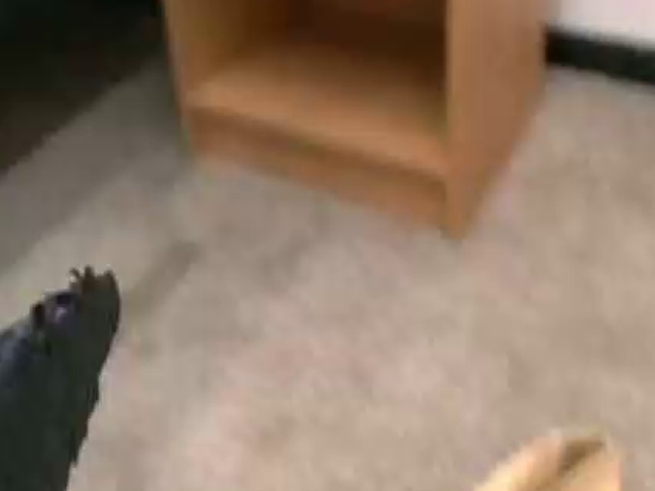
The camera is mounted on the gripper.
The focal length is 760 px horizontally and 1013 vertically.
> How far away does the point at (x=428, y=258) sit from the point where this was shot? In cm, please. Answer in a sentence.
The range from the camera to the point at (x=428, y=258) is 85.8 centimeters.
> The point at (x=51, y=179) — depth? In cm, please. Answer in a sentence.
From the lens, the point at (x=51, y=179) is about 103.3 centimeters away.
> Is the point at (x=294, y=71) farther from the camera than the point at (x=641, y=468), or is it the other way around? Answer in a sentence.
Out of the point at (x=294, y=71) and the point at (x=641, y=468), the one further from the camera is the point at (x=294, y=71).
